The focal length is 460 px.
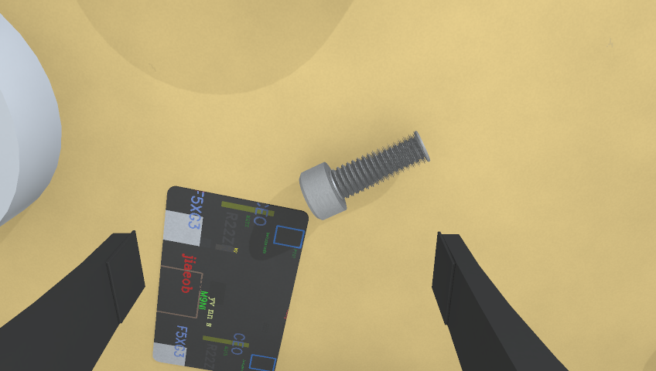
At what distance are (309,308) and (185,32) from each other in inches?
4.61

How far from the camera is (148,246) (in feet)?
0.591

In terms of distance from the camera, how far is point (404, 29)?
5.86 inches

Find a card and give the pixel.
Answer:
[225, 280]

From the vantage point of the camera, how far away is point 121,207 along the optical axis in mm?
174

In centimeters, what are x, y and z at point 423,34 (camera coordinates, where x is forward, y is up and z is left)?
(14.9, 5.0, -3.1)

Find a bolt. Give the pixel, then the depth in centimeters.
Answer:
(357, 175), 15.4 centimeters

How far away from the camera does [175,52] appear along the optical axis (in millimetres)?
152

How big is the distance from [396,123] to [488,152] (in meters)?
0.036

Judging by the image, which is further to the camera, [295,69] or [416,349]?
[416,349]

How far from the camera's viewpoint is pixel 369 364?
0.203 metres

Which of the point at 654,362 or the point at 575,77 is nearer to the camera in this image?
the point at 575,77

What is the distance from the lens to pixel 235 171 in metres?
0.168

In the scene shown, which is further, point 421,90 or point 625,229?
point 625,229

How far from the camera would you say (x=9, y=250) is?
0.594ft

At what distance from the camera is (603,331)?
0.641 feet

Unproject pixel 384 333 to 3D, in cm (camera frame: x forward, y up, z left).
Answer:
(19.6, -6.4, -2.5)

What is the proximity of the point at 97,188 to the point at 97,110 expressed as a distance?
3.0 centimetres

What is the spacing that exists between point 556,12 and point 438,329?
0.427 ft
